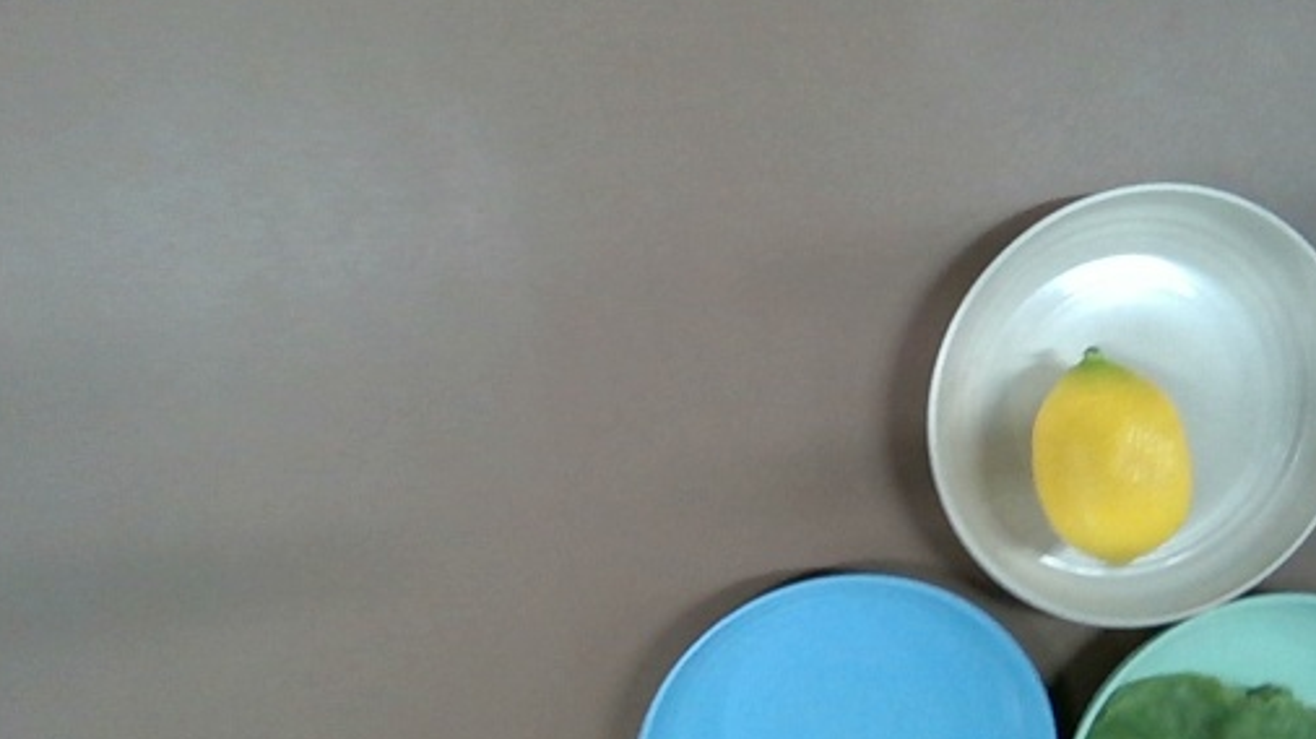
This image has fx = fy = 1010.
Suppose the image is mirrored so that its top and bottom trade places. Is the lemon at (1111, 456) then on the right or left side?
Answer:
Right.
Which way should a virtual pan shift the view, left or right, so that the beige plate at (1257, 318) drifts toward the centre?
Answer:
Right.
